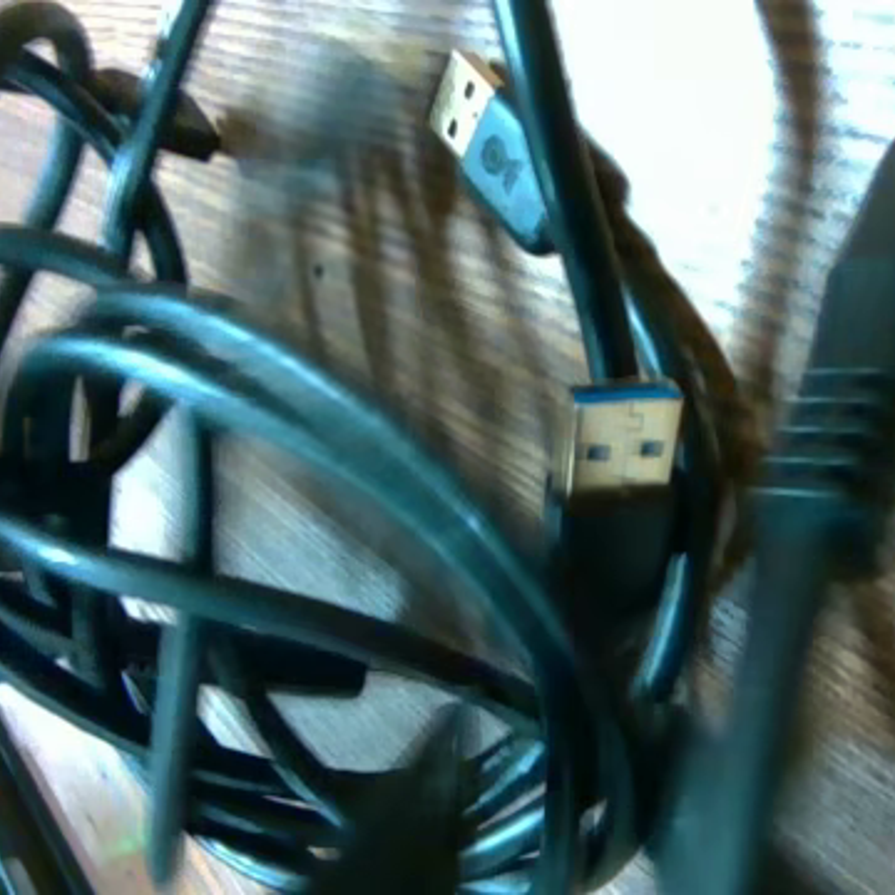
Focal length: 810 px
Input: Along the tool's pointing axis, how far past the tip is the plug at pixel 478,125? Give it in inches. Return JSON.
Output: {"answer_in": 2.2}
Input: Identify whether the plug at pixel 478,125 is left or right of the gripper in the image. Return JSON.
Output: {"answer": "left"}
